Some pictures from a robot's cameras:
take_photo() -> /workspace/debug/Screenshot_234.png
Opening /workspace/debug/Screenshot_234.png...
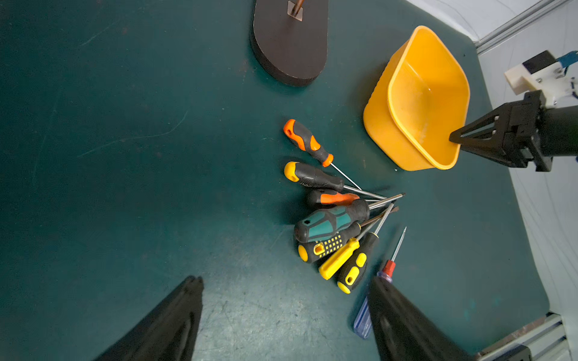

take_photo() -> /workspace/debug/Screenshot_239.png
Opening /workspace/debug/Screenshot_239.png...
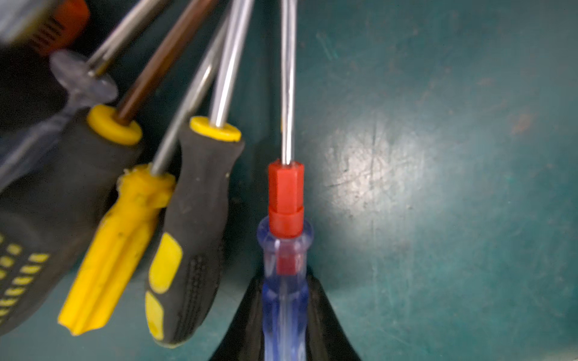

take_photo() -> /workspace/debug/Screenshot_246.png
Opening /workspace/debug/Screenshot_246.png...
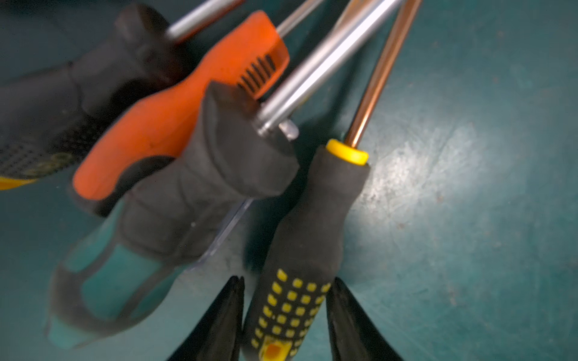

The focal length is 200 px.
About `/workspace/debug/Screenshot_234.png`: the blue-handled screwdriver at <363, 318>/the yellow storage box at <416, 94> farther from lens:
the yellow storage box
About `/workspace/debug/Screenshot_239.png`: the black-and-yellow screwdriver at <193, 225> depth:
62 mm
